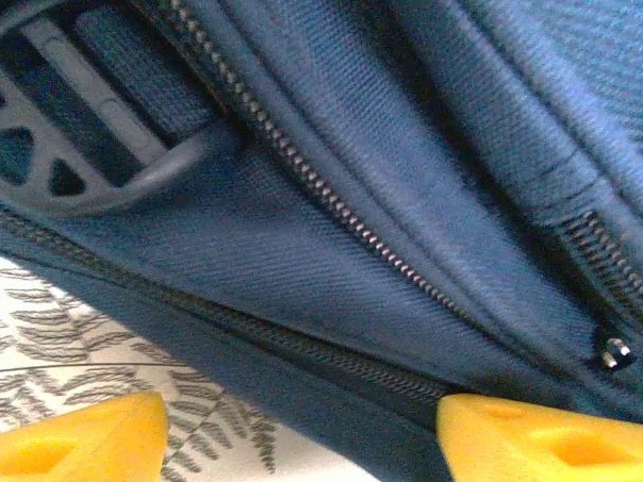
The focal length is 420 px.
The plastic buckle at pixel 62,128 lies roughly 3 inches from the fingertips.
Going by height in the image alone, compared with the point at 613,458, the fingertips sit higher.
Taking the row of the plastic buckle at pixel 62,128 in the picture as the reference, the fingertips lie below it.
